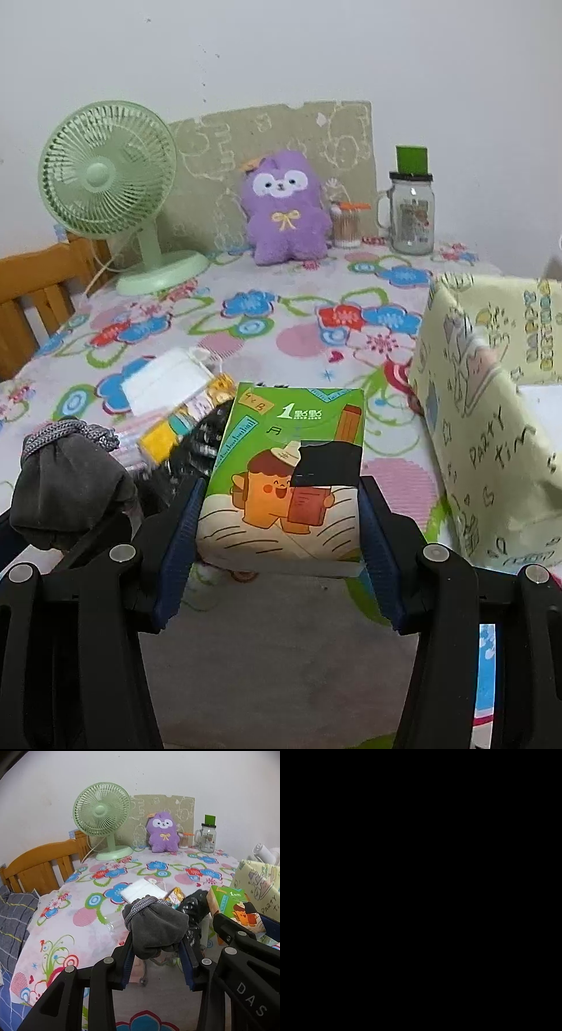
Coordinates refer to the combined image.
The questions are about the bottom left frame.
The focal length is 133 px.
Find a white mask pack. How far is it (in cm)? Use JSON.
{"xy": [143, 891], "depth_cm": 26.8}
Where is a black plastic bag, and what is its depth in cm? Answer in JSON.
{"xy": [195, 903], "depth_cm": 18.8}
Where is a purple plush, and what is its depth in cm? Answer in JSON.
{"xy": [162, 832], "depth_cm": 51.9}
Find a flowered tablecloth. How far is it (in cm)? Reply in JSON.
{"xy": [112, 889], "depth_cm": 32.4}
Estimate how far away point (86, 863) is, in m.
0.492
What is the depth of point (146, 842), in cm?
65.5
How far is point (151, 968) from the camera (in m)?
0.164
